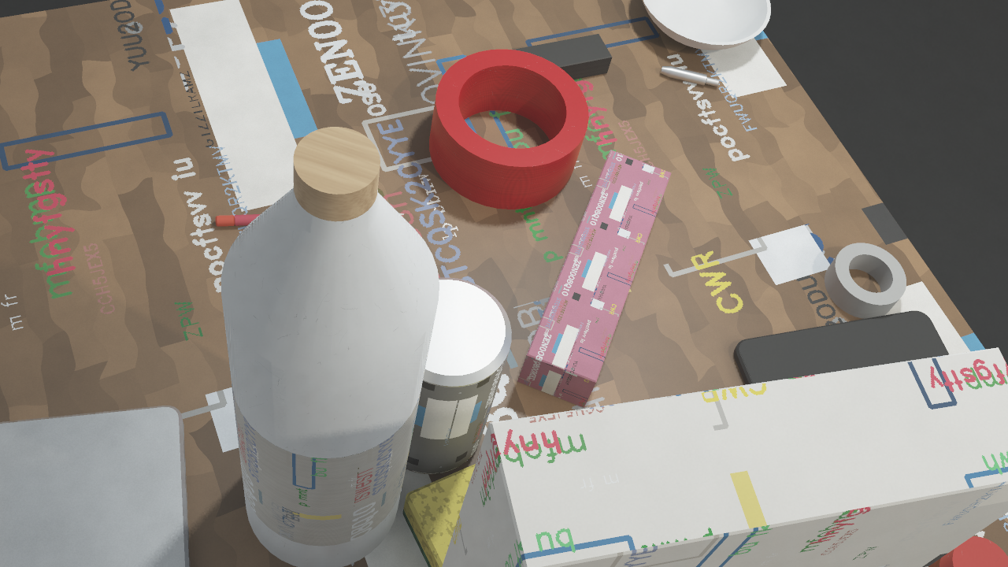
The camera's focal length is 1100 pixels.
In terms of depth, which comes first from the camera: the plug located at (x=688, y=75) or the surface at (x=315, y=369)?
the surface at (x=315, y=369)
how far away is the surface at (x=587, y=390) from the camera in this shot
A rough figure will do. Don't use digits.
six hundred eighty millimetres
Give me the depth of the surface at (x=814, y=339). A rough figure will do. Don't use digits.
seven hundred forty-five millimetres
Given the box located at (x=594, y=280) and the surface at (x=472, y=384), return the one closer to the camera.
the surface at (x=472, y=384)
